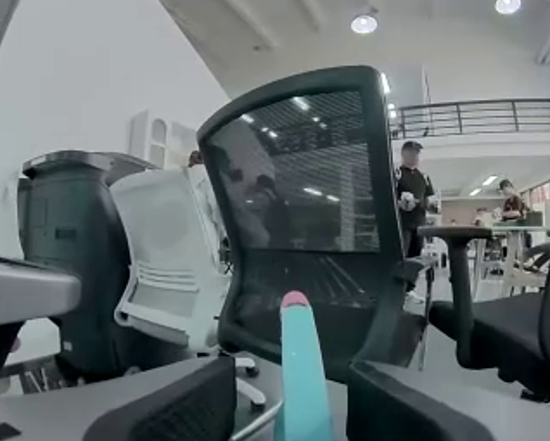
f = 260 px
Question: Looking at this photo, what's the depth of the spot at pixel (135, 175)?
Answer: 80.6 centimetres

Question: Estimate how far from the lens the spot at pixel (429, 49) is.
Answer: 433.8 centimetres

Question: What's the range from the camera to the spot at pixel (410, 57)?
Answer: 459.4 centimetres

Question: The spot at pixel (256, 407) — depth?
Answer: 95.2 centimetres

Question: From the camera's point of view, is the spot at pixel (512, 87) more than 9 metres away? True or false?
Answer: false

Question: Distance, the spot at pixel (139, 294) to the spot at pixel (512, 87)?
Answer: 631.4 centimetres

